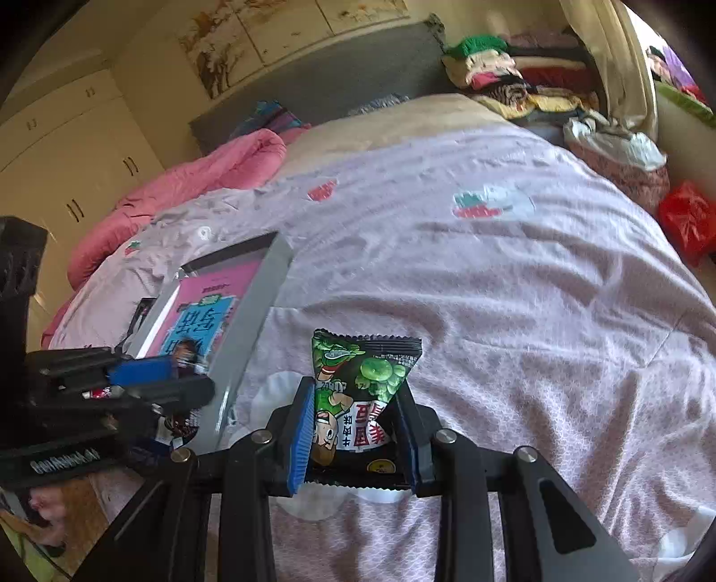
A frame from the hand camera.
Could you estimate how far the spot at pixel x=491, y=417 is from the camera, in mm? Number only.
134
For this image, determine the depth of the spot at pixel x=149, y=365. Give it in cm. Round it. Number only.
13
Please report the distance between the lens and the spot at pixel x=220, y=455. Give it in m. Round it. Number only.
0.07
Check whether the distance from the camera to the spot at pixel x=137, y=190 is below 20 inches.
no
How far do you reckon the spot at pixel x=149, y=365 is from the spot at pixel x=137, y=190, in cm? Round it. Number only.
114
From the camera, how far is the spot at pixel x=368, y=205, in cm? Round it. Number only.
34
